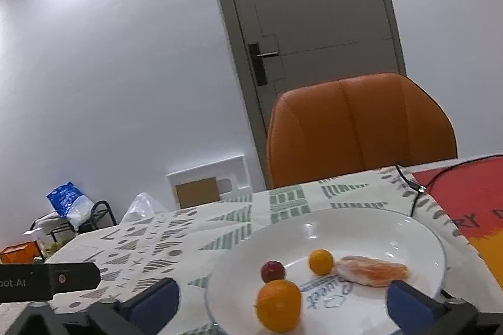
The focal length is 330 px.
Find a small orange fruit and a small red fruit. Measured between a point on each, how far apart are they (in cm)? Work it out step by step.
Small orange fruit: pixel (321, 261), depth ≈ 30.2 cm
Small red fruit: pixel (273, 271), depth ≈ 30.4 cm
Gap in the image plane ≈ 4.6 cm
Depth gap = 30.4 − 30.2 = 0.2 cm
Straight-line distance = √(gap in the image plane² + depth gap²) = √(4.6² + 0.2²) = 4.6 cm
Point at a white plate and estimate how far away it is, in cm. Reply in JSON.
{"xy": [359, 334], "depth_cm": 22.7}
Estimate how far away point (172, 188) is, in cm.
178.3
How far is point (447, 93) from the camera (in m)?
1.207
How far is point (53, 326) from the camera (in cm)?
6.5
